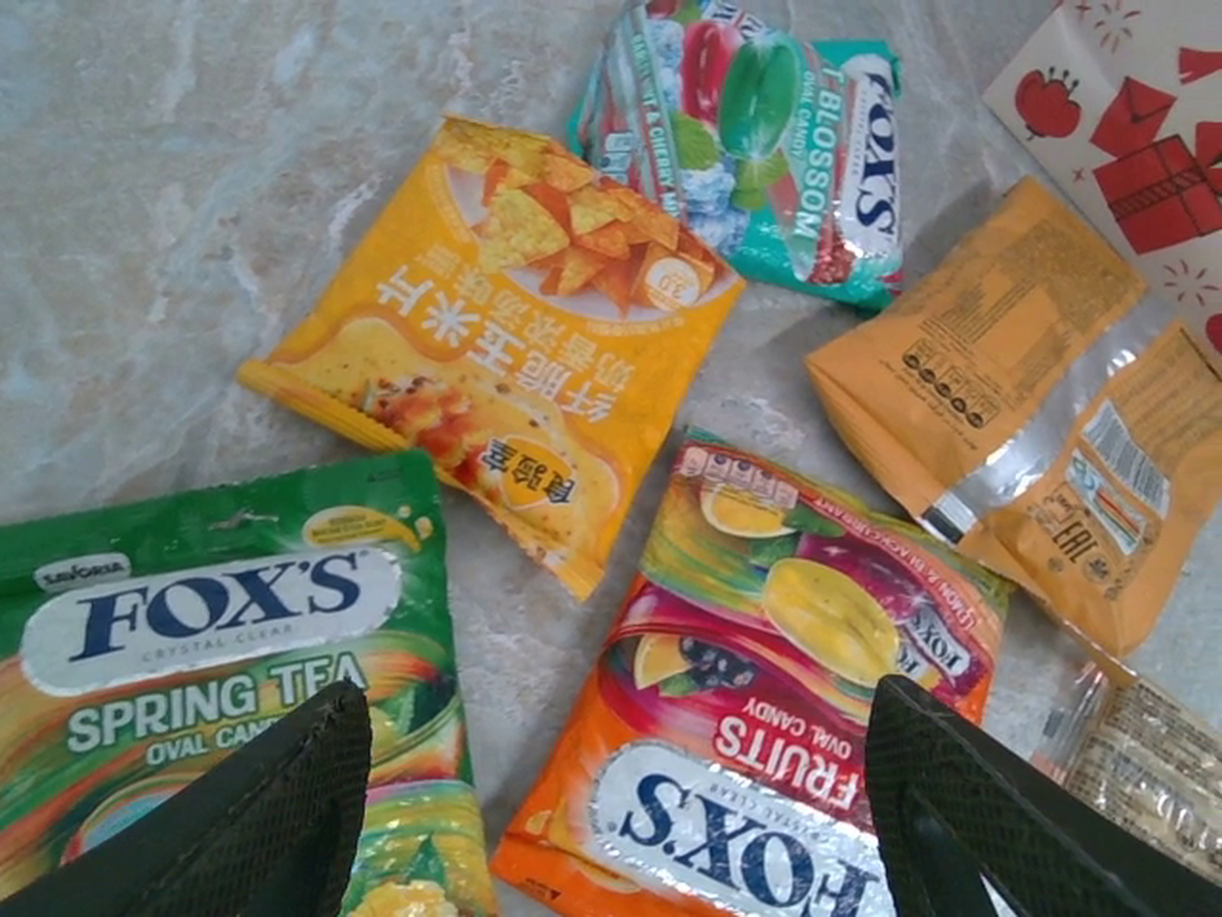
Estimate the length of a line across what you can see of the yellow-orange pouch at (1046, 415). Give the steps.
Real size ≈ 14.3 cm
Opposite edges: (917, 286), (1186, 555)
Apparent size = √((1186 − 917)² + (555 − 286)²) = 380 px
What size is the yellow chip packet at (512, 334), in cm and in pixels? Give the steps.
Real size ≈ 12.6 cm
Opposite edges: (362, 239), (665, 431)
Apparent size = √((665 − 362)² + (431 − 239)²) = 359 px
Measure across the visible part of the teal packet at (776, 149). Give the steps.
Real size ≈ 13.6 cm
Opposite edges: (585, 96), (898, 183)
Apparent size = √((898 − 585)² + (183 − 96)²) = 325 px
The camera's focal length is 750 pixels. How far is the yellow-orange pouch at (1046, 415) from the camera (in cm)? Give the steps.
Depth = focal length × real size ÷ apparent size = 750 × 14.3 ÷ 380 = 28.2 cm
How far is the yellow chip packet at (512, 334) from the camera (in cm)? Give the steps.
Depth = focal length × real size ÷ apparent size = 750 × 12.6 ÷ 359 = 26.3 cm
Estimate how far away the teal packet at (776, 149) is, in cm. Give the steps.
Depth = focal length × real size ÷ apparent size = 750 × 13.6 ÷ 325 = 31.4 cm
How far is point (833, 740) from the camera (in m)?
0.225
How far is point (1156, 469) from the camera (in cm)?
29.3
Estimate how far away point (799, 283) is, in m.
0.310
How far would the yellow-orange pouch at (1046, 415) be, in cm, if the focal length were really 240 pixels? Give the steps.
Depth = focal length × real size ÷ apparent size = 240 × 14.3 ÷ 380 = 9.0 cm
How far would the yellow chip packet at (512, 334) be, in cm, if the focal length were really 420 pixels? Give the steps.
Depth = focal length × real size ÷ apparent size = 420 × 12.6 ÷ 359 = 14.7 cm
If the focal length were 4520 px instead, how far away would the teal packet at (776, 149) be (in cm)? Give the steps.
Depth = focal length × real size ÷ apparent size = 4520 × 13.6 ÷ 325 = 189.1 cm
